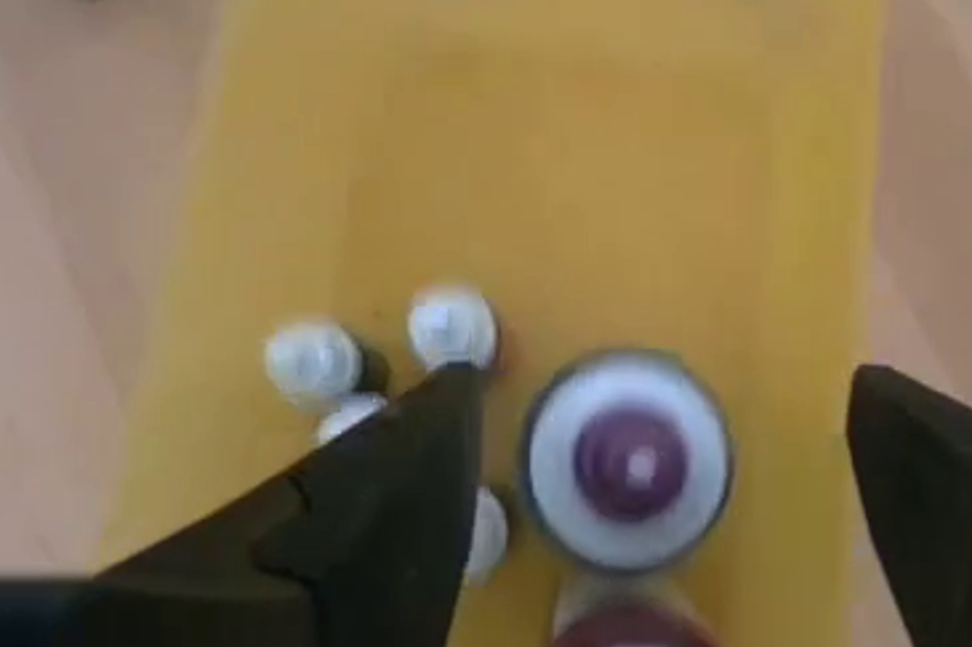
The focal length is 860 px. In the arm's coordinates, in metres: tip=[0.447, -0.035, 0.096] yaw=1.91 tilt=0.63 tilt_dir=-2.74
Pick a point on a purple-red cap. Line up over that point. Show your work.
Purple-red cap: pixel (629, 459)
Spot straight below the gripper: (679, 428)
Error right in the picture ≈ -0.006 m
Error up in the picture ≈ -0.004 m
Picture right, in the arm's axes = (cos(yaw), sin(yaw)) = (cos(1.91), sin(1.91)) = (-0.333, 0.943)
Picture up, in the arm's axes = (-sin(yaw), cos(yaw)) = (-0.943, -0.333)
Move = error right × picture right + error up × picture up = -0.006 × (-0.333, 0.943) + (-0.004) × (-0.943, -0.333) = (0.006, -0.004) m
New position = tip + move = (0.447, -0.035) + (0.006, -0.004) = (0.453, -0.039) m
Distance to move = √(0.006² + (-0.004)²) = 0.007 m
Already lined up (within 0.02 m)? 0.007 < 0.02, so yes
